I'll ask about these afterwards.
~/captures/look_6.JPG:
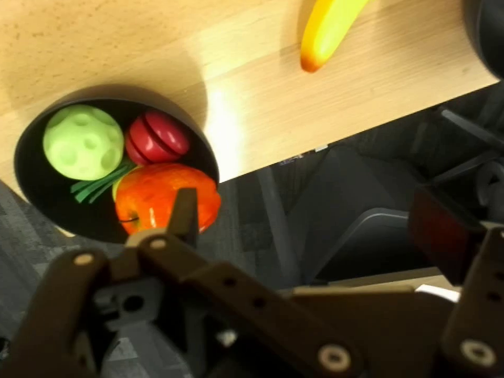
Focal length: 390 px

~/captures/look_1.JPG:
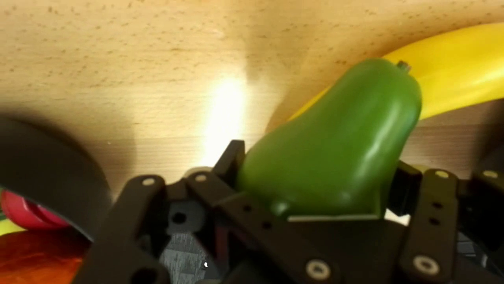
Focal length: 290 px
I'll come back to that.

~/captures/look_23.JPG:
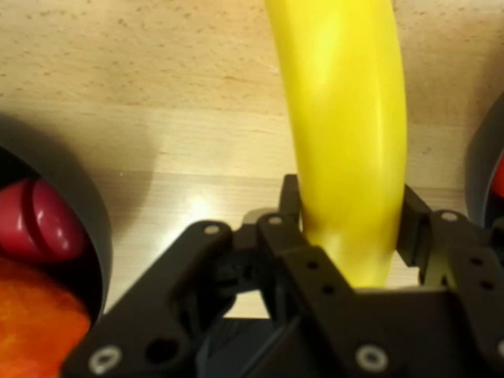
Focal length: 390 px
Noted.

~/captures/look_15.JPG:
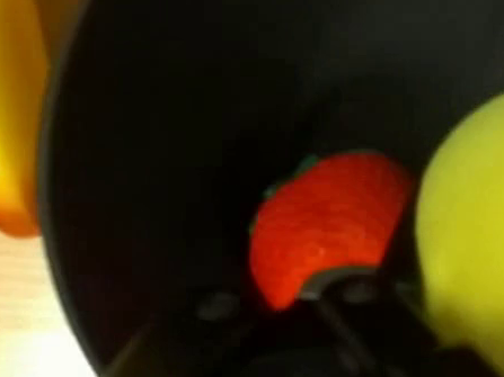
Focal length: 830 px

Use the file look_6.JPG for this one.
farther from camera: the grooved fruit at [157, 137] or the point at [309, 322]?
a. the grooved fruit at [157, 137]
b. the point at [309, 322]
a. the grooved fruit at [157, 137]
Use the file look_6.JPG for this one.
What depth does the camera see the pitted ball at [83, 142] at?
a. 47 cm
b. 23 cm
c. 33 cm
c. 33 cm
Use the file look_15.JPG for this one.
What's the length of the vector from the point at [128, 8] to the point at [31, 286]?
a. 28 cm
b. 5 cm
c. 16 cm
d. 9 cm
c. 16 cm
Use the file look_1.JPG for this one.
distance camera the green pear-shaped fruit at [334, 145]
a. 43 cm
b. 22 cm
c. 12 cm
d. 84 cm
c. 12 cm
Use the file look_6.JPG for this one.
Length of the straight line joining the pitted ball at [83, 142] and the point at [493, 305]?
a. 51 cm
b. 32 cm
b. 32 cm
